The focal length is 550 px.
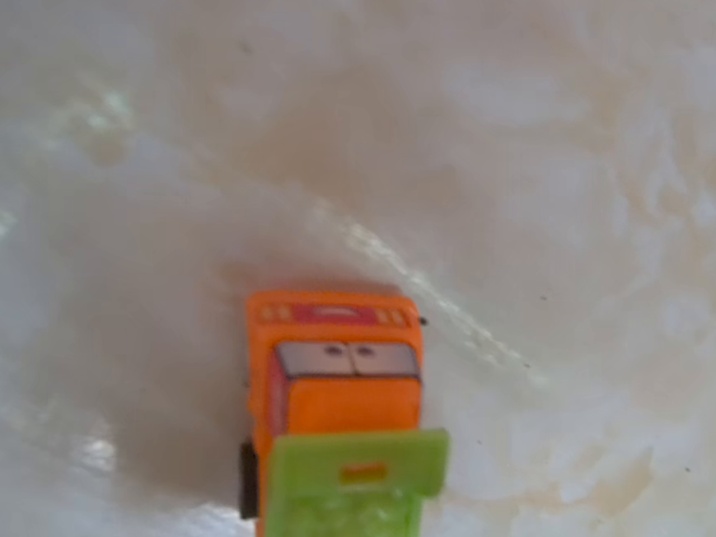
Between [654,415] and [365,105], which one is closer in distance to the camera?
[365,105]

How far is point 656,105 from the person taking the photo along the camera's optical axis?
0.107m

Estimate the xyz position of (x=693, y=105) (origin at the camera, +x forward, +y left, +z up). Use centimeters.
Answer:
(10.9, -6.9, 3.1)

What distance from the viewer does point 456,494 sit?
0.396ft

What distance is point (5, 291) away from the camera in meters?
0.093

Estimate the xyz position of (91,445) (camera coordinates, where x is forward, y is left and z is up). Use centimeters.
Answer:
(10.1, 4.6, -2.9)

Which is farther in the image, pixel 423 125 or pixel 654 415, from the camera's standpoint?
pixel 654 415

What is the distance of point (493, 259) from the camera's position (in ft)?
0.355

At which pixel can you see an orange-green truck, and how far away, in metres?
(337, 402), 0.082 metres

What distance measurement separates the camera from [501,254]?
10.8 cm

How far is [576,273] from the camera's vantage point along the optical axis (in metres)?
0.113

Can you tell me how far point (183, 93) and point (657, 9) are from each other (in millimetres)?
85

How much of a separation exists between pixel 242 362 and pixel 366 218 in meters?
0.033

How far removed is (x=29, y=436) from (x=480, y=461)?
0.283 feet

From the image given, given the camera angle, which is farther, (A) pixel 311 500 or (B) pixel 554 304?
(B) pixel 554 304

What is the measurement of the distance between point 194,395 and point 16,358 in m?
0.027

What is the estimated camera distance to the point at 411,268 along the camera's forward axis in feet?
0.345

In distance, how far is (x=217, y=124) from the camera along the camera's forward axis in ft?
0.306
